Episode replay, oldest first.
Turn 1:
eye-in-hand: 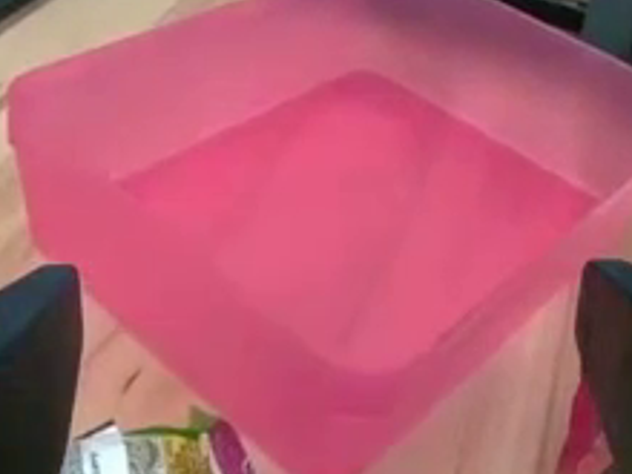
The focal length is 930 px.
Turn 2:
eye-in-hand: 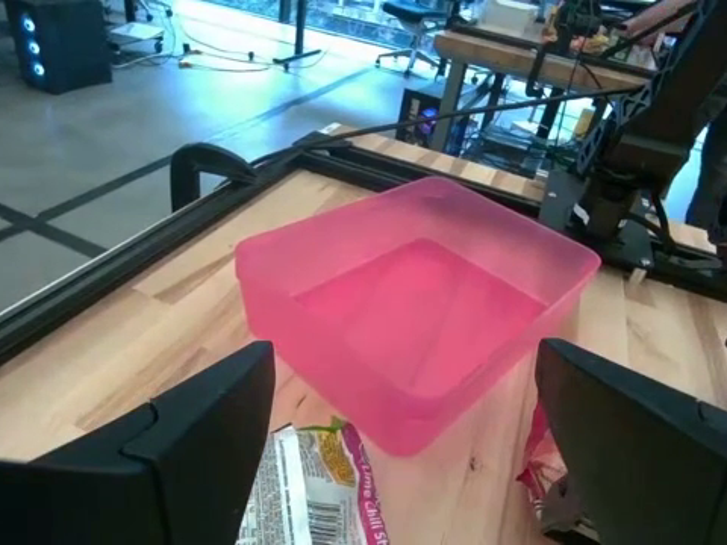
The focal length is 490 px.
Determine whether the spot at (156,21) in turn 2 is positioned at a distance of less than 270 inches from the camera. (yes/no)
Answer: yes
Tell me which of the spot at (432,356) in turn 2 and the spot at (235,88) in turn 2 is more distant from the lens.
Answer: spot at (235,88) in turn 2
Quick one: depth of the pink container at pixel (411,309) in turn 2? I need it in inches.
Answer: 16.8
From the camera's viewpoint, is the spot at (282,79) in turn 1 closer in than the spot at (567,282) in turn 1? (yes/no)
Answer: no
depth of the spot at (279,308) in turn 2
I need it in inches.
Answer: 13.0
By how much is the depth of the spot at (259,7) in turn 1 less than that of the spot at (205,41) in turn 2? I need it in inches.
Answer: 144.0
